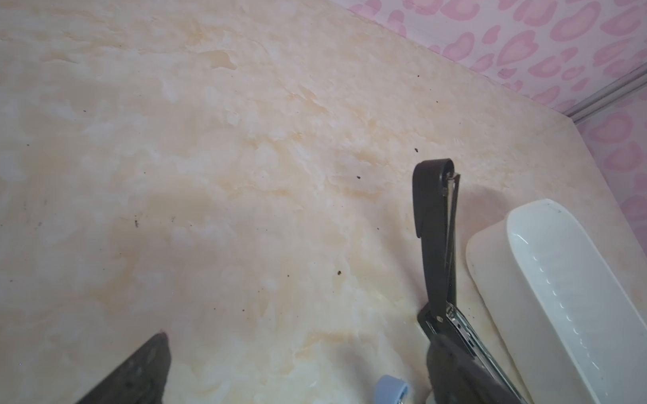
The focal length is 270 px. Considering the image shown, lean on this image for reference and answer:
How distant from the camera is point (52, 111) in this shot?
0.648ft

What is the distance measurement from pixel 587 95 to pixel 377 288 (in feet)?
2.663

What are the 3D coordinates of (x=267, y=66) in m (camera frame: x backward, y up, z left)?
(-0.331, 0.162, 0.073)

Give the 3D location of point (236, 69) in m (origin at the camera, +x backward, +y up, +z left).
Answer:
(-0.305, 0.148, 0.105)

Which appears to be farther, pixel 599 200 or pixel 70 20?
pixel 599 200

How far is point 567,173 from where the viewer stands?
0.595 m

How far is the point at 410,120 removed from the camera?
1.396 ft

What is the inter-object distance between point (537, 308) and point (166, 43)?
455 mm

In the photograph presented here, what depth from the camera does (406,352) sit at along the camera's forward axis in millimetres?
265

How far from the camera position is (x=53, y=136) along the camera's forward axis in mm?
191

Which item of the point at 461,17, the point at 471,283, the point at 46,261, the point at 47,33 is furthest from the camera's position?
the point at 461,17

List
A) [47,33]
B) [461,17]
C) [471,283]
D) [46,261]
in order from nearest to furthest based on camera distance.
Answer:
1. [46,261]
2. [47,33]
3. [471,283]
4. [461,17]

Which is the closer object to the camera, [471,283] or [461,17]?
[471,283]

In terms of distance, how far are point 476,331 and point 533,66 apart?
61.1 centimetres

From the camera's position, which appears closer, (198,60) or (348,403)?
(348,403)

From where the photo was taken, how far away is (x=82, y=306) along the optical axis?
16.4 centimetres

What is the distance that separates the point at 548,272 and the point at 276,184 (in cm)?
39.2

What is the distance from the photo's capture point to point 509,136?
549 mm

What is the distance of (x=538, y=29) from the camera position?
57.4 centimetres

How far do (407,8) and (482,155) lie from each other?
294 mm

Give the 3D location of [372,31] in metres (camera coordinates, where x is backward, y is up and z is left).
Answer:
(-0.484, 0.286, -0.085)

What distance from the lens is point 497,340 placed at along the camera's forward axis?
32.5cm

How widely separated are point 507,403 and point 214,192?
0.228 m
